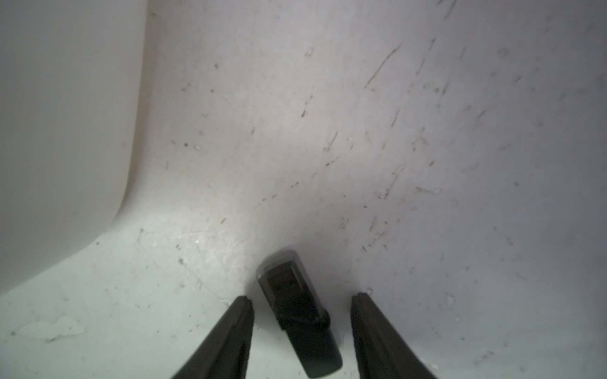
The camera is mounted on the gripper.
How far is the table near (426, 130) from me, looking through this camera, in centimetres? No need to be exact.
8cm, roughly.
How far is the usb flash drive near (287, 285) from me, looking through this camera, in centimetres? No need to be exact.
9cm, roughly.
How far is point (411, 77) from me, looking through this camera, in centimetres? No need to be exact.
8cm, roughly.
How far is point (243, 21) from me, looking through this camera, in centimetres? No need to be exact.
8cm, roughly.
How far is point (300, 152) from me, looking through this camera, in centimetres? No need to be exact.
9cm, roughly.
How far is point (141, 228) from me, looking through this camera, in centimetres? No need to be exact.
9cm, roughly.
